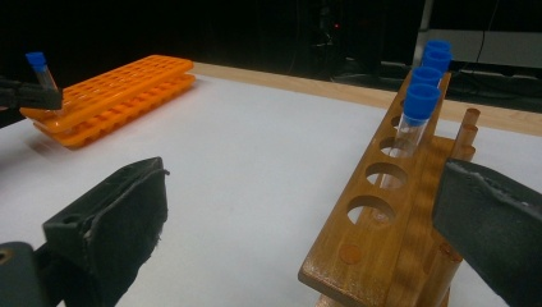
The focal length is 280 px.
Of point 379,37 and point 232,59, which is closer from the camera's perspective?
point 379,37

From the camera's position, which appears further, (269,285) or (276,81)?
(276,81)

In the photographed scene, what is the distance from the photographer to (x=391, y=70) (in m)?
1.987

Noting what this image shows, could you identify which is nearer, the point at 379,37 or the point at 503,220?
the point at 503,220

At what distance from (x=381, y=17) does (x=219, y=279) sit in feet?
5.340

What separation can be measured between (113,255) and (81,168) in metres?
0.350

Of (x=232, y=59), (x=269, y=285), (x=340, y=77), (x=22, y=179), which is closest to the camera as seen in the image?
(x=269, y=285)

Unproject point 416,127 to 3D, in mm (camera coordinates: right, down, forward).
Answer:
(82, -15, 156)

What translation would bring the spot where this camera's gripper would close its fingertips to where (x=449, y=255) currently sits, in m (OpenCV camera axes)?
(0.076, 0.042, 0.018)

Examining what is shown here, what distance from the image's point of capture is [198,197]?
0.282 metres

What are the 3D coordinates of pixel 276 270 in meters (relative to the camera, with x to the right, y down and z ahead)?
(0.005, 0.089, 0.209)

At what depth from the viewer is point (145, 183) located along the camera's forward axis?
0.246 ft

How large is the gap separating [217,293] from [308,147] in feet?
0.614

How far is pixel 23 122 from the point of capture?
48.0cm

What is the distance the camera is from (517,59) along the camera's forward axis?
1316 millimetres

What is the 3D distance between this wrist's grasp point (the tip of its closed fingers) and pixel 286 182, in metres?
0.175

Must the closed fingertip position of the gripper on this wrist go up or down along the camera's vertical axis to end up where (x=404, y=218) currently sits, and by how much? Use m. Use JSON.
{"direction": "down", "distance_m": 0.024}

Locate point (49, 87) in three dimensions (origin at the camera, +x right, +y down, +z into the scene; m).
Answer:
(-0.273, -0.081, 0.340)

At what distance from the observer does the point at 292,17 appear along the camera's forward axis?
1489mm

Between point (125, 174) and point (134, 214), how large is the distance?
12 mm

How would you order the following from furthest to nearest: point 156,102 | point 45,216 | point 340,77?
point 340,77
point 156,102
point 45,216

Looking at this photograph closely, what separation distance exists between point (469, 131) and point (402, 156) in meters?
0.076

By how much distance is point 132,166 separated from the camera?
0.081m

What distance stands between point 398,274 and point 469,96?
1.817 m

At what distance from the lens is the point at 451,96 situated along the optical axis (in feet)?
5.296

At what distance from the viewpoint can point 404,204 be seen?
138 mm

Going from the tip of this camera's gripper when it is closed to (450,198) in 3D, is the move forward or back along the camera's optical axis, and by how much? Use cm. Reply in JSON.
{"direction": "back", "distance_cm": 3.5}
